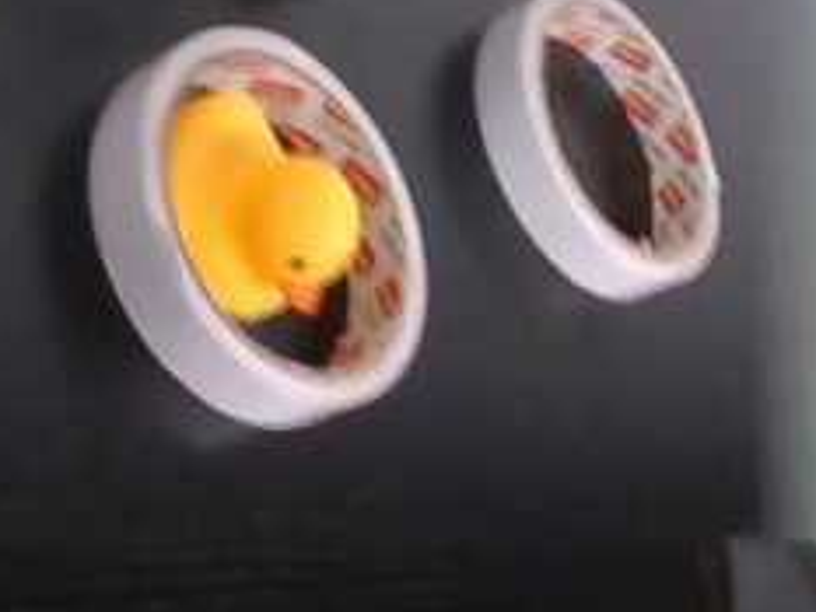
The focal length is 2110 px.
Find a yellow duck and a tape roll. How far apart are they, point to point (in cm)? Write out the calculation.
Yellow duck: pixel (267, 218), depth ≈ 48.1 cm
Tape roll: pixel (215, 358), depth ≈ 47.1 cm
Gap across the image ≈ 3.3 cm
Depth gap = 48.1 - 47.1 = 1.0 cm
Total distance = sqrt(gap across the image^2 + depth gap^2) = sqrt(3.3^2 + 1.0^2) = 3.4 cm
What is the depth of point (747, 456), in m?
0.65
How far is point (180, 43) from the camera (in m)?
0.53
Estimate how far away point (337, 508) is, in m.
0.50
